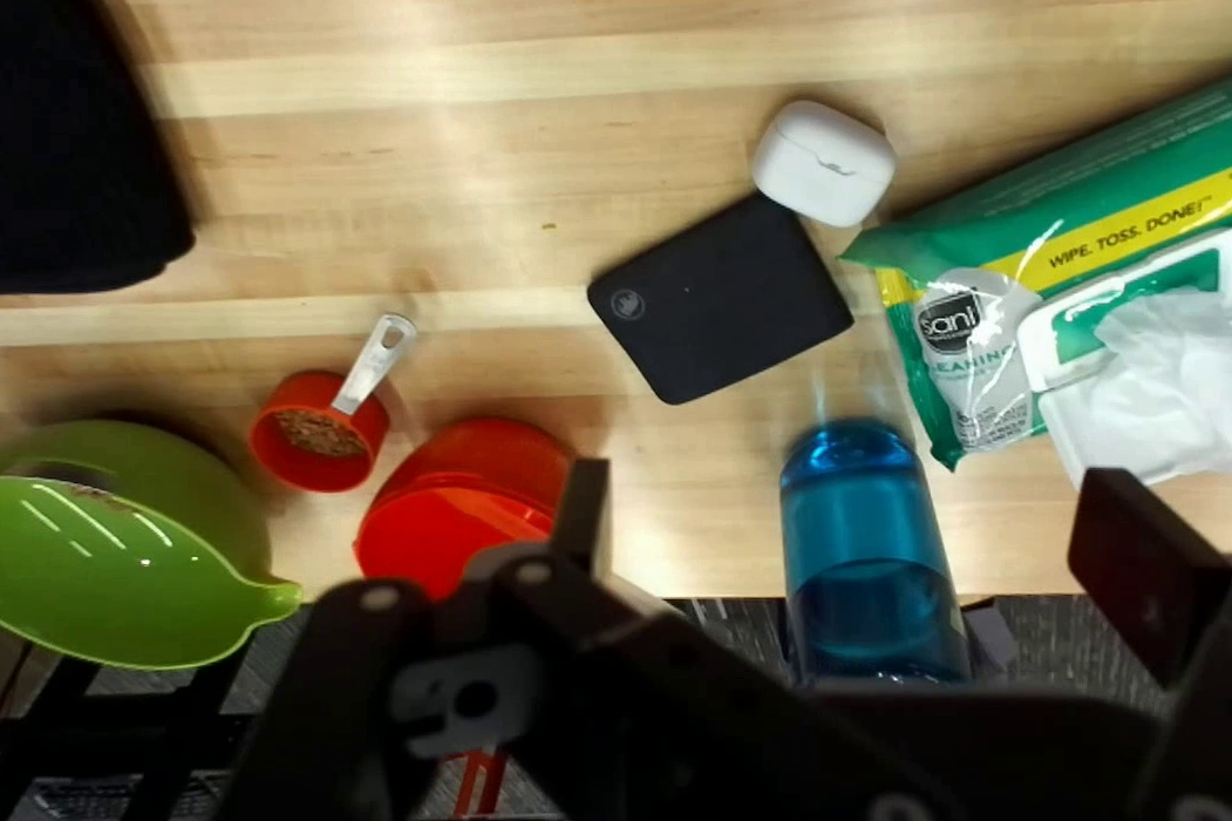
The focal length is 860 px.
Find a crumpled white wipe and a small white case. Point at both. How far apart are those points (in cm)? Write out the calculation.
Crumpled white wipe: at (1176, 367), depth ≈ 39.6 cm
Small white case: at (826, 162), depth ≈ 38.9 cm
Offset in the image plane ≈ 18.6 cm
Depth offset = 39.6 - 38.9 = 0.7 cm
Distance = √(offset in the image plane² + depth offset²) = √(18.6² + 0.7²) = 18.6 cm
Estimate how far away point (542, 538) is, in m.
0.50
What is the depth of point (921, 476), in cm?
51.3
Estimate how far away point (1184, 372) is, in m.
0.40
